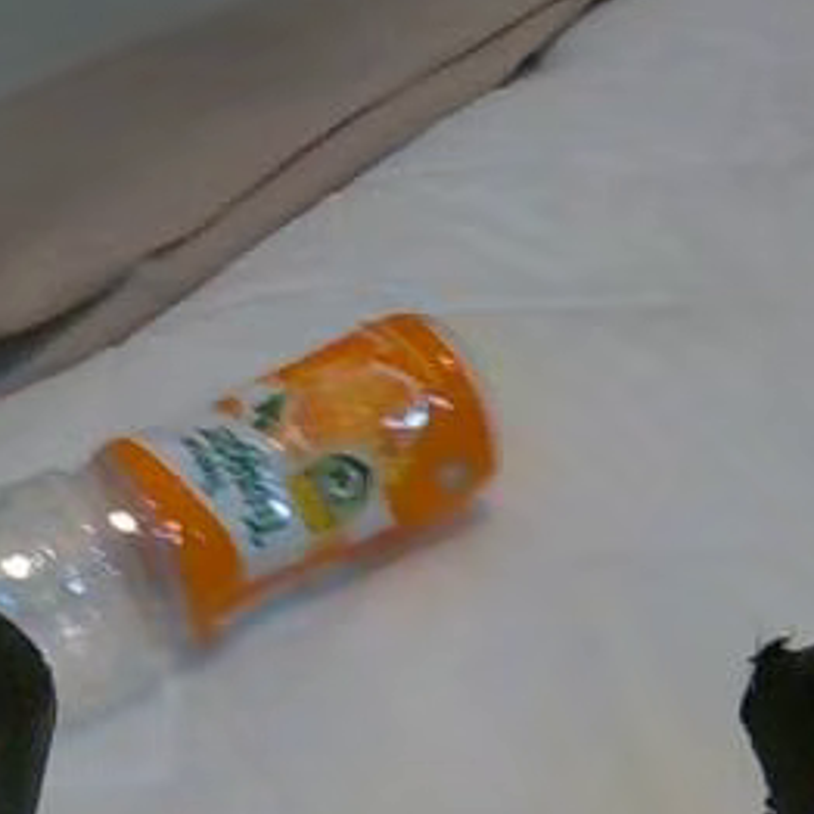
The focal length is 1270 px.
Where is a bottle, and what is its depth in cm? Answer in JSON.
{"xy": [128, 557], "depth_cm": 31.3}
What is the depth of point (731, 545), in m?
0.342
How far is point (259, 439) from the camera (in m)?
0.310
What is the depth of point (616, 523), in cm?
34.9
